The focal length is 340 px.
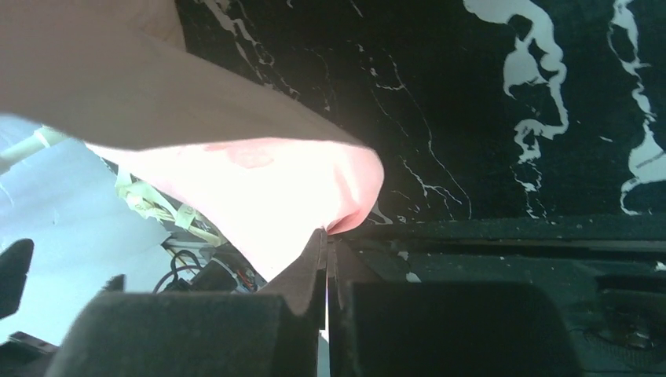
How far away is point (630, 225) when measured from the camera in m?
0.151

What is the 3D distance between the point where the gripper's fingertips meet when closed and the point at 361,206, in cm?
2.5

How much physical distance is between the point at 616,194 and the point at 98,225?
2.762ft

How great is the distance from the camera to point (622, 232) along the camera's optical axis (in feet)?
0.507

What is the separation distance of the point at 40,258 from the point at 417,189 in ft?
2.497

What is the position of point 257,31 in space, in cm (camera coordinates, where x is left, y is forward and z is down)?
(4.6, 20.3, -9.7)

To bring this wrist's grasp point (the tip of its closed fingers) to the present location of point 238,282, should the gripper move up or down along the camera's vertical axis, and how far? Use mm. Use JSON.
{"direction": "down", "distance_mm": 128}

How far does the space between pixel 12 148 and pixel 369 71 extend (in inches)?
26.16

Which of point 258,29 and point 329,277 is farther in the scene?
point 258,29

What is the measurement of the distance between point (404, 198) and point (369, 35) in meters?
0.104

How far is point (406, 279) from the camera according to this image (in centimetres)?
29.1

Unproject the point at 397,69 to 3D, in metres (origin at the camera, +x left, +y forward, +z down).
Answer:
(-0.032, 0.167, -0.060)

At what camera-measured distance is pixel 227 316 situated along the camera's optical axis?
3.2 centimetres

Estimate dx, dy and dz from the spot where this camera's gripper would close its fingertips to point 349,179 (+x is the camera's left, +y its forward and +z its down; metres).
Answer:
(-0.009, 0.013, -0.025)

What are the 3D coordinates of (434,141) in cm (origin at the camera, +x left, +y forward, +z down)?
(-5.4, 18.2, -2.7)

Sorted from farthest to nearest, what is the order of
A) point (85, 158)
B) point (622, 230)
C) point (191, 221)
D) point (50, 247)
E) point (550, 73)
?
point (85, 158), point (50, 247), point (191, 221), point (622, 230), point (550, 73)

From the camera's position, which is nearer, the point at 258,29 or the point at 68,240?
the point at 258,29

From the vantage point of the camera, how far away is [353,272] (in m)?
0.091

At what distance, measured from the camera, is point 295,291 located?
0.080 m

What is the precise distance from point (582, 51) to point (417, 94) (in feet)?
0.224

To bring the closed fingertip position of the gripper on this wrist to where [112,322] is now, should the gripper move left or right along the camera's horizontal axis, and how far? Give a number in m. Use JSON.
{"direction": "left", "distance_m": 0.019}

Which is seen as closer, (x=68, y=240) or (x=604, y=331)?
(x=604, y=331)

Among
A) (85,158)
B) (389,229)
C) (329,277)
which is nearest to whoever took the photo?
(329,277)

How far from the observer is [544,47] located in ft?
0.415

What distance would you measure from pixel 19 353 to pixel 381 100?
1.230ft

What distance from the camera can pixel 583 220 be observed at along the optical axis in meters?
0.162

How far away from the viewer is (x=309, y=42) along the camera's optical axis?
0.187 meters
